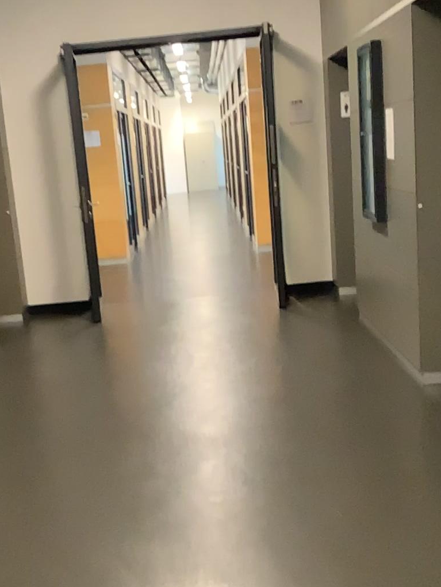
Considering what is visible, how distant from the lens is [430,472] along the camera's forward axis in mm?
3946

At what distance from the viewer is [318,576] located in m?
3.07

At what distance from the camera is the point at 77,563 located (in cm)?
328

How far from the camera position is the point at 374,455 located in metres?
4.21

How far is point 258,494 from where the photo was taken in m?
3.84

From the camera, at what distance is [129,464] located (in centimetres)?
431

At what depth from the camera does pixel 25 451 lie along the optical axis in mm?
4625
